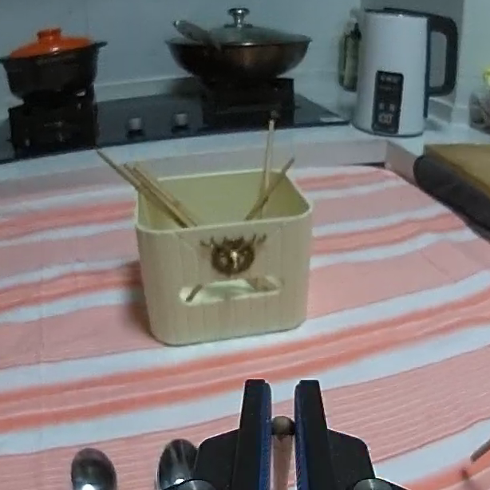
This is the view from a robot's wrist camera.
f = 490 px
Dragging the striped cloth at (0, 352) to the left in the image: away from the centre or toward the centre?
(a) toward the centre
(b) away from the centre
(b)

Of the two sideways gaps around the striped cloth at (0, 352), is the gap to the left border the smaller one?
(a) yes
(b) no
(a)

